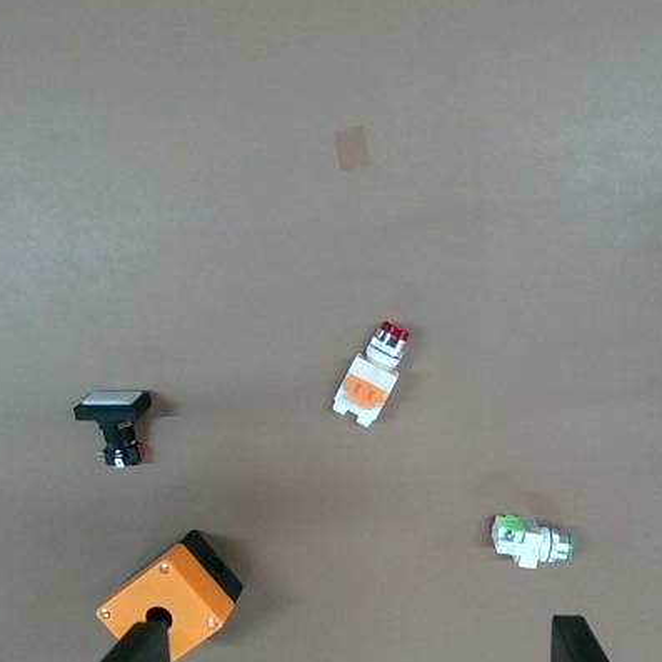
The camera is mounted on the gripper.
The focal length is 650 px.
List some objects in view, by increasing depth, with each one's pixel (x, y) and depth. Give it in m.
1. orange black box: [190, 587], 0.504 m
2. white orange connector: [371, 377], 0.508 m
3. black plastic part: [115, 422], 0.512 m
4. white green connector: [522, 539], 0.521 m
5. black plastic part: [194, 541], 0.552 m

